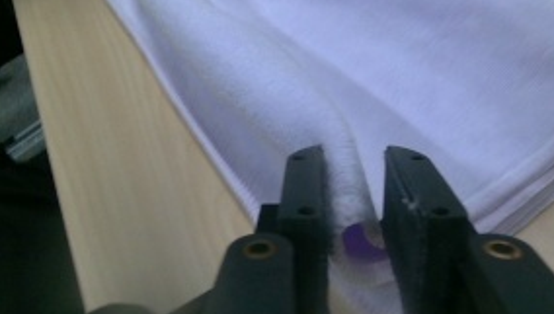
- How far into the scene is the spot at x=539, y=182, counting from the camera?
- Along the camera's viewing axis, the spot at x=539, y=182 is 136 millimetres out.
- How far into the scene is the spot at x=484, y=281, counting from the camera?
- Along the camera's viewing axis, the spot at x=484, y=281 is 59 millimetres out.
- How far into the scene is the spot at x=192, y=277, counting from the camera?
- Along the camera's viewing axis, the spot at x=192, y=277 is 188 millimetres out.
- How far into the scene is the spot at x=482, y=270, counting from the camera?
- Along the camera's viewing axis, the spot at x=482, y=270 is 61 millimetres out.
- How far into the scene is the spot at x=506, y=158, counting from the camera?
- Along the camera's viewing axis, the spot at x=506, y=158 is 147 millimetres out.
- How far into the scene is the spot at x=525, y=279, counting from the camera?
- Along the camera's viewing axis, the spot at x=525, y=279 is 58 millimetres out.
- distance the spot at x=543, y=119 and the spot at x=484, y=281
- The vector from the spot at x=543, y=119 to the spot at x=484, y=281 has a length of 119 millimetres.
